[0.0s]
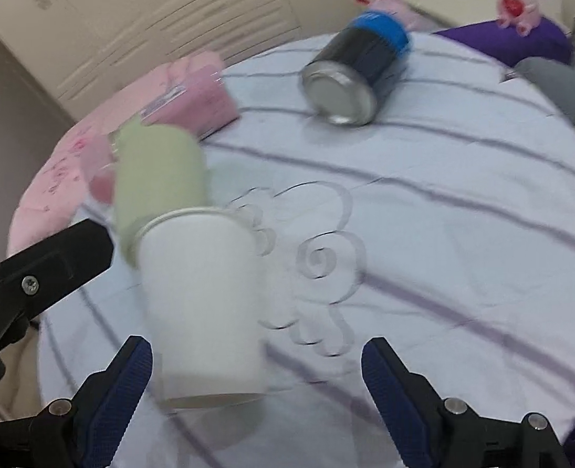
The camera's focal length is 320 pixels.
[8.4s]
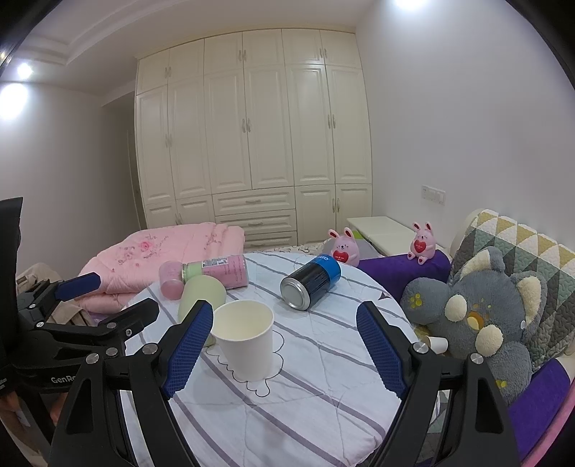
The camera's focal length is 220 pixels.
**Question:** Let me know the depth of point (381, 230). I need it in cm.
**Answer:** 148.5 centimetres

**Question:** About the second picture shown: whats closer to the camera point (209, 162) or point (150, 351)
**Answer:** point (150, 351)

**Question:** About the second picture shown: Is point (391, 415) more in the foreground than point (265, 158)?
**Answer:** yes

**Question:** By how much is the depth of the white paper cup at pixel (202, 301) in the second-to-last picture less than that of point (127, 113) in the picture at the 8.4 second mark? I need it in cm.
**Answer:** 224.6 centimetres

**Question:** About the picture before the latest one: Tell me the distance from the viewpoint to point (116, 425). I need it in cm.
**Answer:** 6.9 centimetres

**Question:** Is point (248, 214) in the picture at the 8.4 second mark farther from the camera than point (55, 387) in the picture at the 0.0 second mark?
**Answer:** yes

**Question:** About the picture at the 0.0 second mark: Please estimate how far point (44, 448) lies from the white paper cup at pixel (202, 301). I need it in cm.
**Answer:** 9.0 centimetres

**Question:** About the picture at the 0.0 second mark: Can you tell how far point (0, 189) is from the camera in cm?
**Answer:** 183.7 centimetres

